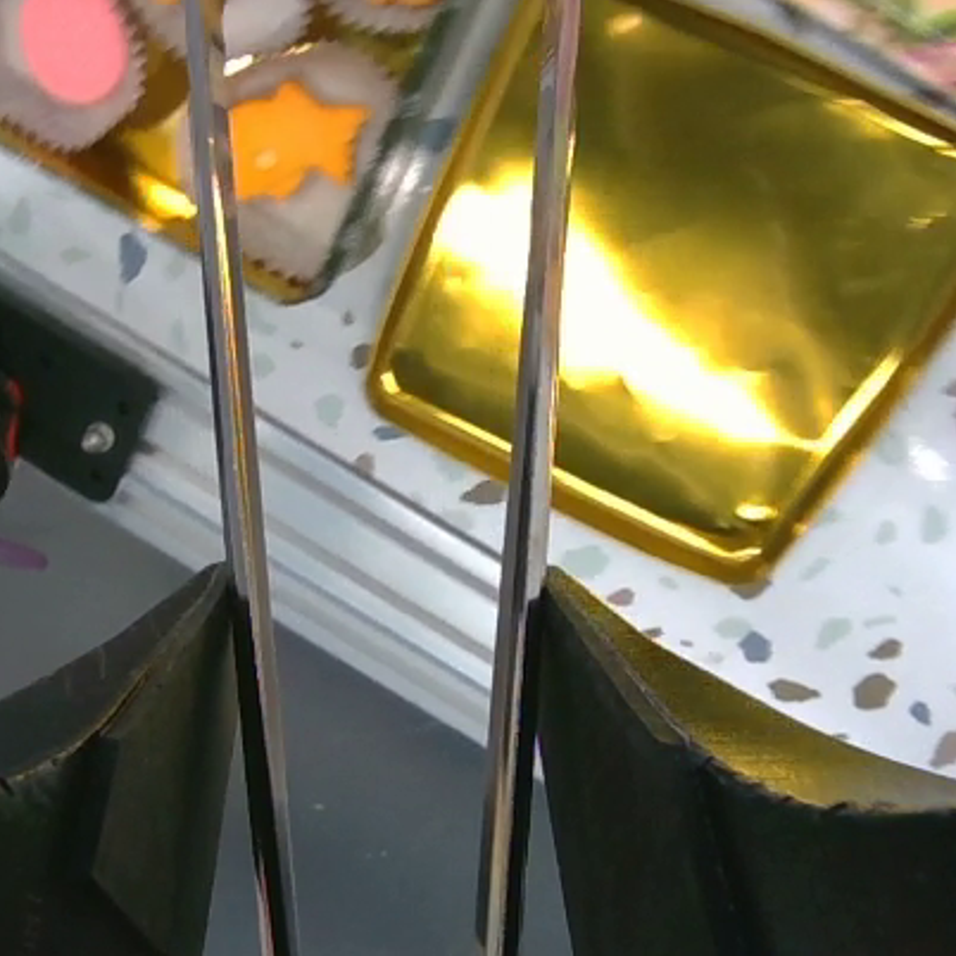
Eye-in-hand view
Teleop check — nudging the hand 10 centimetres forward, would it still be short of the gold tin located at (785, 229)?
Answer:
Yes
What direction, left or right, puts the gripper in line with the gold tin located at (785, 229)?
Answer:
Right
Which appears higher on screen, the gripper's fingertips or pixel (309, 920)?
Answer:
The gripper's fingertips
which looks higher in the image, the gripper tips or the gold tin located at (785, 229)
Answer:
The gold tin located at (785, 229)
